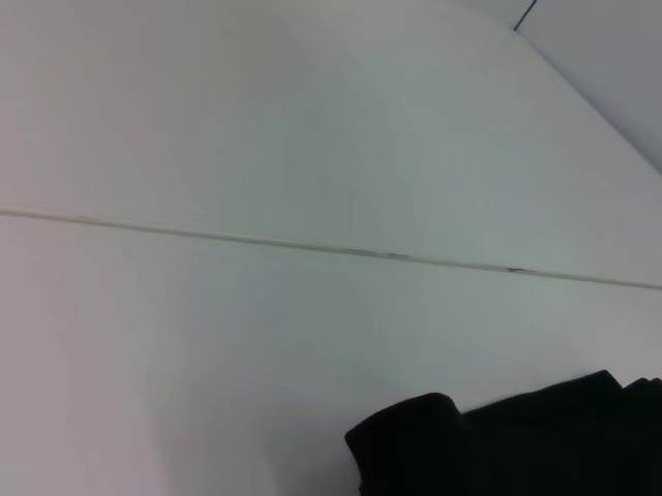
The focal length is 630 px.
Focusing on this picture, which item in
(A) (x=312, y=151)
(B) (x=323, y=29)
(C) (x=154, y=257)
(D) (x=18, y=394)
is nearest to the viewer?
(D) (x=18, y=394)

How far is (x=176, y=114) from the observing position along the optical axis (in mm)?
368

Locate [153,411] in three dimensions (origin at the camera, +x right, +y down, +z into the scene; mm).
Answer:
(-60, 57, 224)

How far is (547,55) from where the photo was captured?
989 mm

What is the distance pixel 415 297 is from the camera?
1.166ft

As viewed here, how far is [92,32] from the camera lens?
1.263 feet

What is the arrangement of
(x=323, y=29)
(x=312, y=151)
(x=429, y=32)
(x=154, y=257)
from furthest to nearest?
(x=429, y=32) > (x=323, y=29) > (x=312, y=151) > (x=154, y=257)

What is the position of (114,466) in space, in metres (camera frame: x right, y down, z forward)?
(-0.067, 0.069, 0.204)

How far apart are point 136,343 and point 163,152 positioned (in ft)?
0.426

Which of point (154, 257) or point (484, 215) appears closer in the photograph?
point (154, 257)

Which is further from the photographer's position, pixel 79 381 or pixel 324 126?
pixel 324 126

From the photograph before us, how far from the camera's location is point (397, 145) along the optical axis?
0.490m

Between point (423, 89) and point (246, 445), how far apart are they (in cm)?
46.2

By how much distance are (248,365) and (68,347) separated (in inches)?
2.75

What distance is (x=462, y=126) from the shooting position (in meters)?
0.590

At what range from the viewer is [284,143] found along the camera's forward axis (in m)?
0.407

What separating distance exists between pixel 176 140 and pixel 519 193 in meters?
0.316

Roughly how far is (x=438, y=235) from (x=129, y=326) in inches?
9.25

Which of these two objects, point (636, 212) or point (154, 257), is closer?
point (154, 257)

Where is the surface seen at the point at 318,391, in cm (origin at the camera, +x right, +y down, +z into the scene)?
(-0.3, 6.0, 26.9)

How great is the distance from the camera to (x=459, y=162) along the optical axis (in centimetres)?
52.6

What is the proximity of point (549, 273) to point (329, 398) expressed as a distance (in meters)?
0.258

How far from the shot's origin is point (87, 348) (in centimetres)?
22.9
